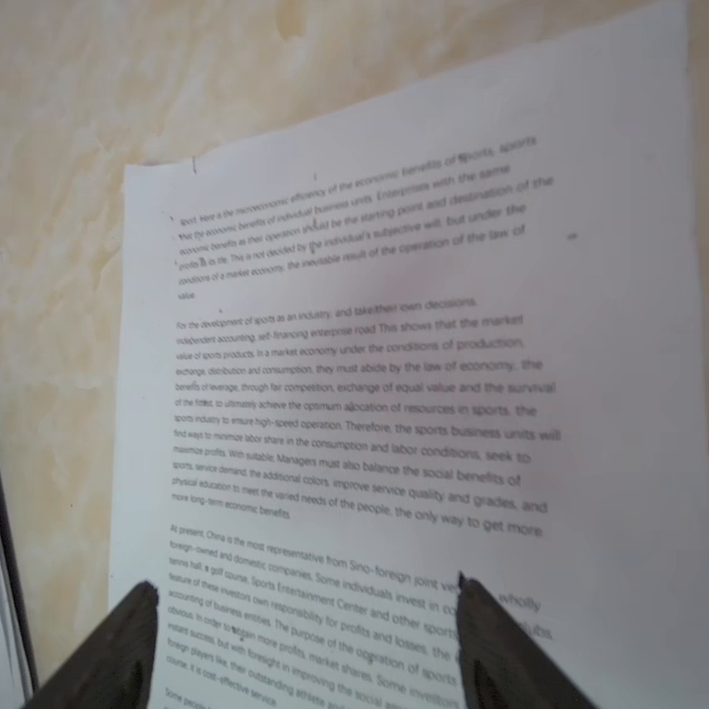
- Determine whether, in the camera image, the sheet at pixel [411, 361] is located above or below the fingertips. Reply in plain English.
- In the camera image, the sheet at pixel [411, 361] is above the fingertips.
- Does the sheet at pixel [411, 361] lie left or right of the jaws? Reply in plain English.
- In the photo, the sheet at pixel [411, 361] is found to the right of the gripper.
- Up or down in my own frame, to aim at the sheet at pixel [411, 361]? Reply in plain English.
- Aiming the end effector at the sheet at pixel [411, 361] requires, in the camera image, a move up.
